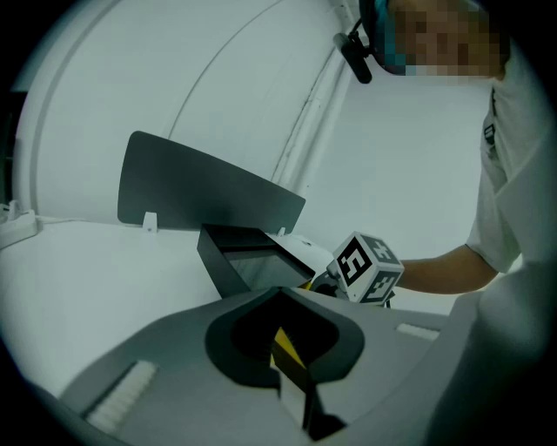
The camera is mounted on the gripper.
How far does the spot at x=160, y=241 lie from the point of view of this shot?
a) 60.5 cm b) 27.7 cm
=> b
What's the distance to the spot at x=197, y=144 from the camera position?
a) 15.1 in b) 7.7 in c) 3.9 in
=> a
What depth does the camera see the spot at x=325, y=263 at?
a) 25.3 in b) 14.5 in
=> a
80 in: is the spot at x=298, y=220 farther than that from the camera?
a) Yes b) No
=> b
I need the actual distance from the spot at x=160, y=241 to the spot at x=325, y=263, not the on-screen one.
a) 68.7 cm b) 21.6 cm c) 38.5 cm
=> a
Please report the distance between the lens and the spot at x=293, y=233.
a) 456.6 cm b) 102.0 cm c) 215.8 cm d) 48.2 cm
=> b
